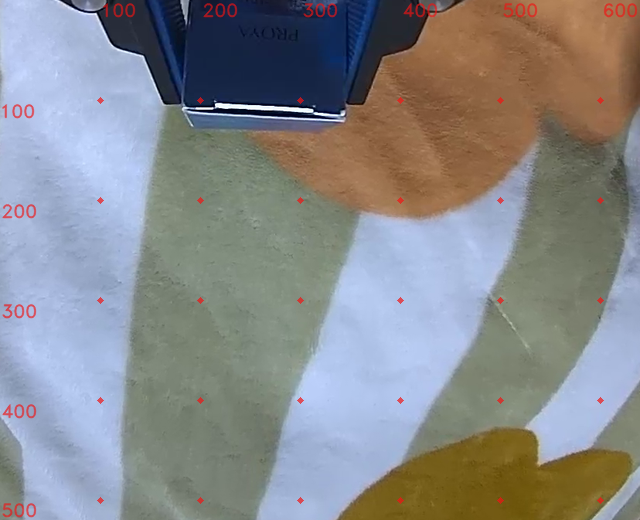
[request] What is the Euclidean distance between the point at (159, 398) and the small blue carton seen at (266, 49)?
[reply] 152 mm
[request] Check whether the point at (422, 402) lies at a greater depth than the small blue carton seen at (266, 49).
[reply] yes
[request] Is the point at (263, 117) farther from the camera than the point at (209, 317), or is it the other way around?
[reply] the point at (209, 317)
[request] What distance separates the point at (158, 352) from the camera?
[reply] 179 mm
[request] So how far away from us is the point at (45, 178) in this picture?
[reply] 149 mm
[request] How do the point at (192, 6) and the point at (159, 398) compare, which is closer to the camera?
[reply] the point at (192, 6)
